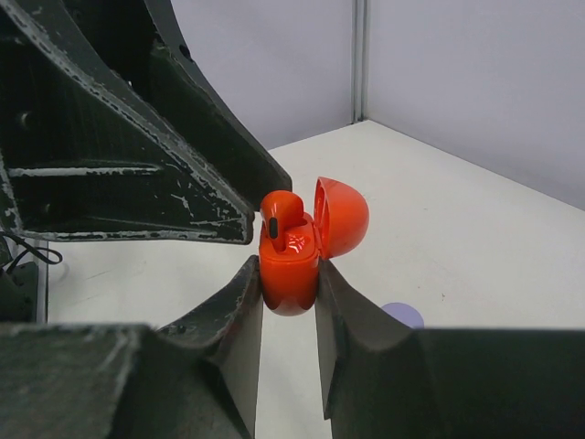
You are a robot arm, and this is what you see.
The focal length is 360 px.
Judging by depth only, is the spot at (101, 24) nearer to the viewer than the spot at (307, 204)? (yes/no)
Yes.
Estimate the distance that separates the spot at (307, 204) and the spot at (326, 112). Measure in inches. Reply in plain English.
Close to 15.8 inches.
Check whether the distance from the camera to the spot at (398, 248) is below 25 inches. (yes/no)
Yes.
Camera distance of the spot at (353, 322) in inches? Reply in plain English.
Close to 3.2 inches.
